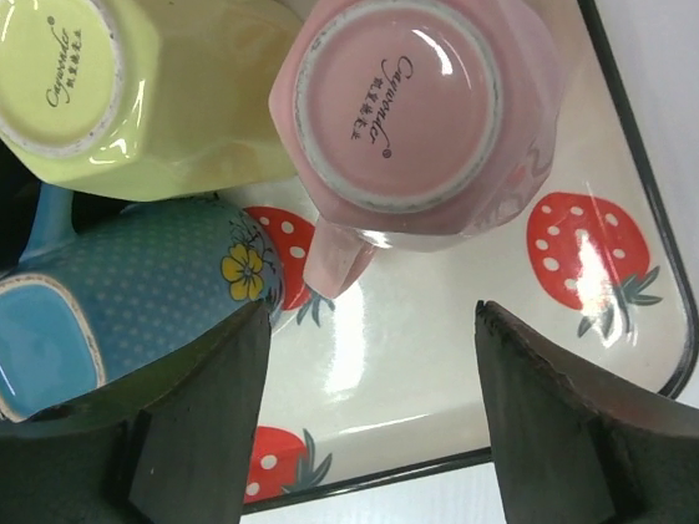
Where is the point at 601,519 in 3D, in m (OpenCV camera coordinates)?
(0.031, 0.032, 0.066)

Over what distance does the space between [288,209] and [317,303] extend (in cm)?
4.6

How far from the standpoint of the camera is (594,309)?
8.60 inches

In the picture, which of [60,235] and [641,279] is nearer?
[60,235]

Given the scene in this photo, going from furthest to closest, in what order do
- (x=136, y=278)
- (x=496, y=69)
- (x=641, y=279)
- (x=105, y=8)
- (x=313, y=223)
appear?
(x=313, y=223)
(x=641, y=279)
(x=136, y=278)
(x=105, y=8)
(x=496, y=69)

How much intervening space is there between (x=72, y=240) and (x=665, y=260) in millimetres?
217

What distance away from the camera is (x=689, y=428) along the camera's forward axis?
0.200 ft

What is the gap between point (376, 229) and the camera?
0.413 feet

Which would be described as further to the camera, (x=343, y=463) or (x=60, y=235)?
(x=343, y=463)

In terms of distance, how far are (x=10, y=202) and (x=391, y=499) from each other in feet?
0.692

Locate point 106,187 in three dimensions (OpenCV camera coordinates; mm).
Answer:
(-71, -22, 161)

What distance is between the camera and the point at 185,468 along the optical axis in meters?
0.086

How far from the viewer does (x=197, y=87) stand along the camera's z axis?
0.149 meters

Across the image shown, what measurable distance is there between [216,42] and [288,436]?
195 millimetres

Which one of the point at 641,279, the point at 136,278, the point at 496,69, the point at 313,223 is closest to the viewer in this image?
the point at 496,69

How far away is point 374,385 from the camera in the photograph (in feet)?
0.841

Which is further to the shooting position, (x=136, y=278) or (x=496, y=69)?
(x=136, y=278)

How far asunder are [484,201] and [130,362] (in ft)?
0.402

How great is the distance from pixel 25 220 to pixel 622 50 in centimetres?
23.3

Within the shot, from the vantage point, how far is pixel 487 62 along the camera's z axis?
0.369 ft

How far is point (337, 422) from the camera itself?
267mm

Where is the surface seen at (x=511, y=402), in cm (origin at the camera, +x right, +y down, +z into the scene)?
(3.3, 2.8, 10.7)

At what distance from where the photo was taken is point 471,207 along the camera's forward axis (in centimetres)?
12.0
